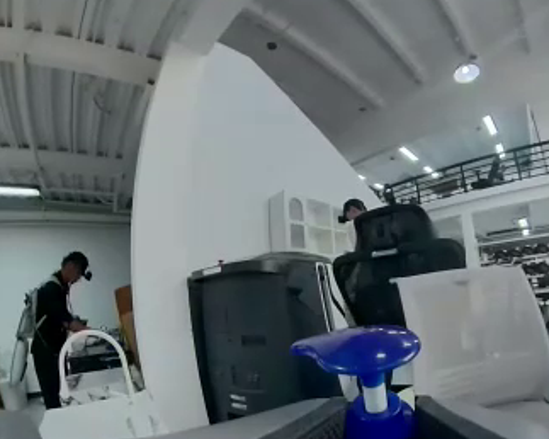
<question>Let me know the depth of the blue pump at (371, 410).
[1] 2.4 cm
[2] 5.1 cm
[3] 3.5 cm
[4] 7.4 cm</question>
<answer>4</answer>
<question>For this image, determine the depth of pixel (520, 397).
[1] 23.3 cm
[2] 13.8 cm
[3] 39.2 cm</question>
<answer>3</answer>
<question>Now determine: pixel (249, 407) or pixel (216, 116), which is farther from the camera?
[1] pixel (249, 407)
[2] pixel (216, 116)</question>
<answer>2</answer>
<question>How far is pixel (398, 233) from me, looking through this camera?
[1] 43.8 cm
[2] 80.4 cm</question>
<answer>2</answer>
<question>What's the depth of pixel (359, 128) in this frame?
[1] 1853.2 cm
[2] 658.7 cm
[3] 1104.9 cm
[4] 3108.4 cm</question>
<answer>2</answer>
